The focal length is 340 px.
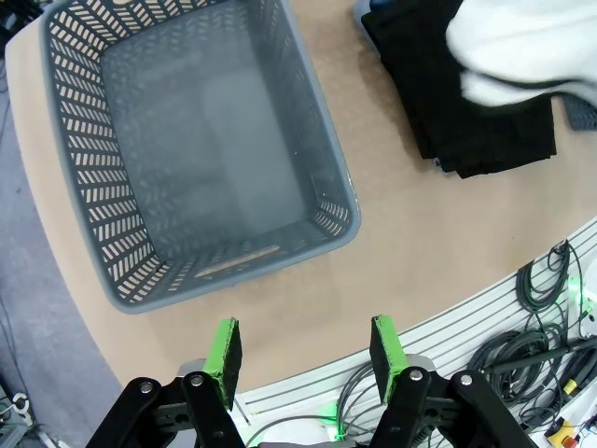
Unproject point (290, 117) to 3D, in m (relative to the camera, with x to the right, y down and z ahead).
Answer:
(-0.007, -0.122, 0.364)

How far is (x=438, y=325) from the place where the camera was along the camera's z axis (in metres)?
0.583

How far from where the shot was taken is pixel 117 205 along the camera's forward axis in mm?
312

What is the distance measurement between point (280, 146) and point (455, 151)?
0.633 ft

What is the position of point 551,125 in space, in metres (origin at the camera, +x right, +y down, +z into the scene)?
(0.285, -0.112, 0.289)

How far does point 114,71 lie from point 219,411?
1.306 ft

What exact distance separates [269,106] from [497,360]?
0.657 meters

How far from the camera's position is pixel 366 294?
40.8 cm

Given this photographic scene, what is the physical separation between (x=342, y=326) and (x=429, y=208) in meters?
0.184

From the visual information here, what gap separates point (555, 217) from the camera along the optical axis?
0.426 metres

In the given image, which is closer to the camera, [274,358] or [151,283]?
[151,283]

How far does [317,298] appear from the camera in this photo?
40.2 centimetres

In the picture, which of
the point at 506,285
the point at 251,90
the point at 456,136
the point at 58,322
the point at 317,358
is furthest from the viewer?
the point at 58,322

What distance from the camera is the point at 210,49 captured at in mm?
343

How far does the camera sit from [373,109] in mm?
376

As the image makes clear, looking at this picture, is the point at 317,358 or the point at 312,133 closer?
the point at 312,133

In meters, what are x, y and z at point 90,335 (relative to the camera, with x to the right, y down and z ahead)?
(-0.911, 0.482, 1.234)

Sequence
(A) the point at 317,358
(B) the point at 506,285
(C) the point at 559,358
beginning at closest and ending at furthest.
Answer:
1. (A) the point at 317,358
2. (B) the point at 506,285
3. (C) the point at 559,358

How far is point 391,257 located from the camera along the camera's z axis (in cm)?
40.4

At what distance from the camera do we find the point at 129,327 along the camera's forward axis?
1.262 feet

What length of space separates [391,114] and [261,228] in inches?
8.04

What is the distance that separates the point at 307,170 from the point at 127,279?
0.223m

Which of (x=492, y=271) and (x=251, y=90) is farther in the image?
(x=492, y=271)
